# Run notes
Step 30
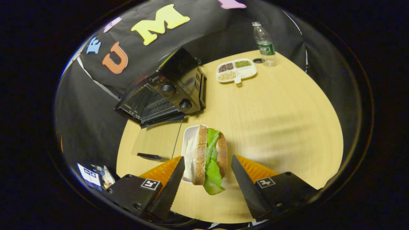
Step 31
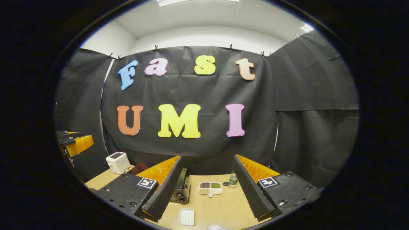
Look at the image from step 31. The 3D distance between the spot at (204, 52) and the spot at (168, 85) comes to 476mm.
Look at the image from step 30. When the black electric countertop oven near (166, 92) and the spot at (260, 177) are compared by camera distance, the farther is the black electric countertop oven near (166, 92).
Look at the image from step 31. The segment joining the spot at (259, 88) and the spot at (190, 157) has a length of 865mm.
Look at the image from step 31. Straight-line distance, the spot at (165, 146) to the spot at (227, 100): 629mm.
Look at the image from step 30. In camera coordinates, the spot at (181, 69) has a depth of 251mm.
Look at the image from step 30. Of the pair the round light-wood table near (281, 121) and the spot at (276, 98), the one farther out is the spot at (276, 98).
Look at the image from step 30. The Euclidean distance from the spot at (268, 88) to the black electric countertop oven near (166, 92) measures 271mm.
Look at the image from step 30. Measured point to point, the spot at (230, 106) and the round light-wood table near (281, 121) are 145mm apart.
